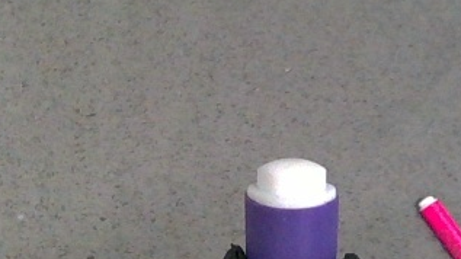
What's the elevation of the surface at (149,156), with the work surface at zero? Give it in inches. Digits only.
0.0

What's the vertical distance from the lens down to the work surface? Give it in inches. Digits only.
13.0

